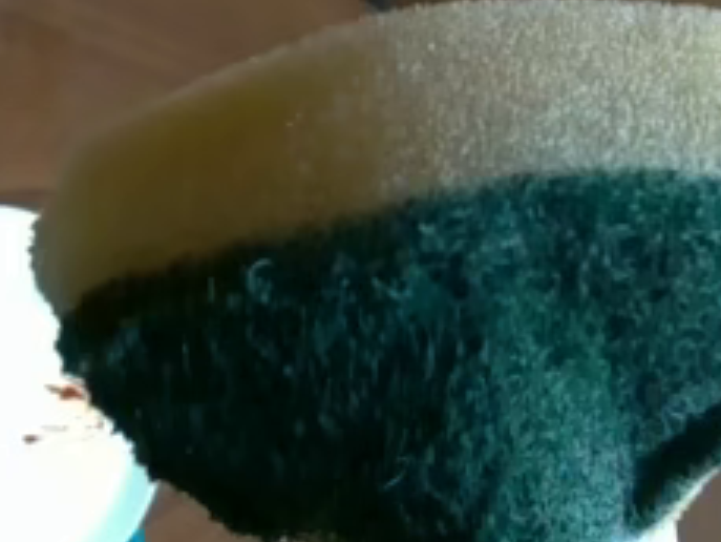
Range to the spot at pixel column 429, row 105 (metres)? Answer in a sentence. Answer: The z-distance from the camera to the spot at pixel column 429, row 105 is 0.067 m.
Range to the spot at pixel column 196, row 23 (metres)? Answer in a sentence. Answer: The z-distance from the camera to the spot at pixel column 196, row 23 is 0.800 m.
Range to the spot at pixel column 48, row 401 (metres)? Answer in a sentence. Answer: The z-distance from the camera to the spot at pixel column 48, row 401 is 0.562 m.
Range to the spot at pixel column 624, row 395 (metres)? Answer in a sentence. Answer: The z-distance from the camera to the spot at pixel column 624, row 395 is 0.067 m.
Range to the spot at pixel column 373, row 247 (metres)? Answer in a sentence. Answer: The z-distance from the camera to the spot at pixel column 373, row 247 is 0.063 m.
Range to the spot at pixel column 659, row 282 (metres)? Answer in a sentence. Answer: The z-distance from the camera to the spot at pixel column 659, row 282 is 0.065 m.
